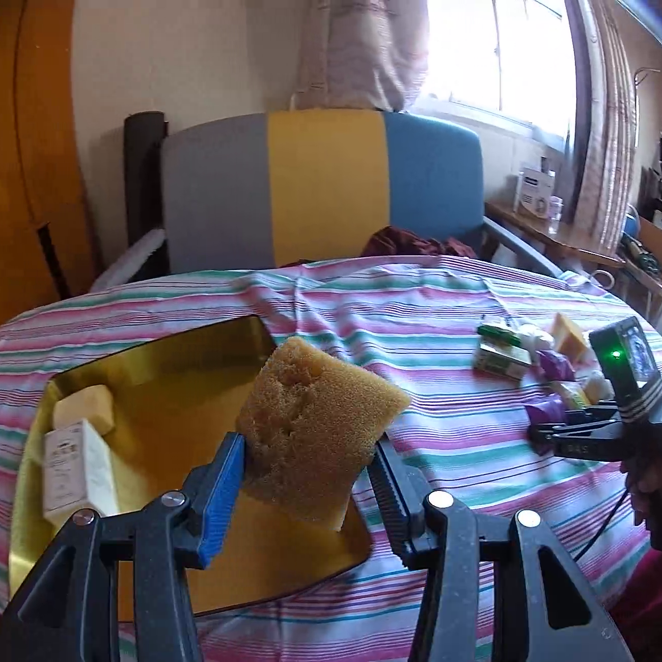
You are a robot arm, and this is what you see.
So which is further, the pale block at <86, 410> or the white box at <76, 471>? the pale block
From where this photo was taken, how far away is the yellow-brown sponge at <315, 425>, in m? about 0.106 metres
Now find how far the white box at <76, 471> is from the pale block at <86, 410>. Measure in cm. about 9.4 centimetres
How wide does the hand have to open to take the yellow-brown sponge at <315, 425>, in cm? about 5.1 centimetres
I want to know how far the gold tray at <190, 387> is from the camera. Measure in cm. about 33.2 centimetres
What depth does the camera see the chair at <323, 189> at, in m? about 0.877 metres
